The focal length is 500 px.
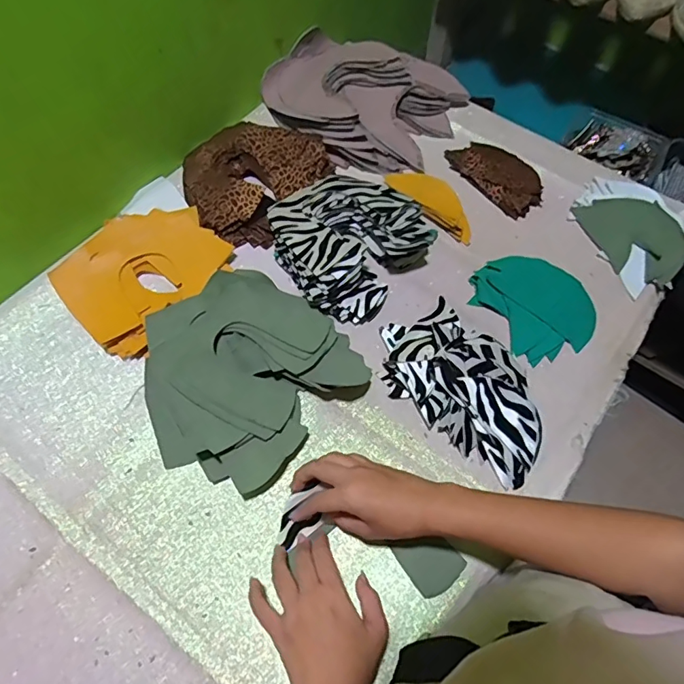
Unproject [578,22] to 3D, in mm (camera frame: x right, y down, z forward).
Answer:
(467, -632, 982)

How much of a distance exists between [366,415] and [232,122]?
0.48 m

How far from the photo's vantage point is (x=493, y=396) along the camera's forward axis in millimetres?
506

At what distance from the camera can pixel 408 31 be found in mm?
944

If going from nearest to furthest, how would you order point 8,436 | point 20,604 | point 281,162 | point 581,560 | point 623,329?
point 581,560, point 20,604, point 8,436, point 623,329, point 281,162

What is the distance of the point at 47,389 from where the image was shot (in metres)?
0.54

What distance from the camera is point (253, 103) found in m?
0.74

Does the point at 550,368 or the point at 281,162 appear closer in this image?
the point at 550,368

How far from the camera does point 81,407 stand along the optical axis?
1.756ft

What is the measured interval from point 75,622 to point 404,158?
0.64 meters

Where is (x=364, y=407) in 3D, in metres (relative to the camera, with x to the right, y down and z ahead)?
(0.025, 0.071, 0.539)

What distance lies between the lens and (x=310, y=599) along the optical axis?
39.3cm

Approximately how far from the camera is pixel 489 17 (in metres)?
1.12

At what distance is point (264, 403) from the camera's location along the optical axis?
51.4 centimetres

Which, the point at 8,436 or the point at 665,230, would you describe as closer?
the point at 8,436

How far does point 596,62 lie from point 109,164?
958 mm

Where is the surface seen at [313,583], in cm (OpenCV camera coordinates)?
(-2.4, 19.7, 40.6)

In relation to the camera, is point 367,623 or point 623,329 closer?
point 367,623

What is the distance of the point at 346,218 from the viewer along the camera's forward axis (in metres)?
0.62

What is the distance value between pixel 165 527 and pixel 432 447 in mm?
277

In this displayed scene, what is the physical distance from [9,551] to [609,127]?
1.00 metres

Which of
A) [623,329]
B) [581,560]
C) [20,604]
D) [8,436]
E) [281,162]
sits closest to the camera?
[581,560]

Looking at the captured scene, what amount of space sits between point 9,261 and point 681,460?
153.3 cm
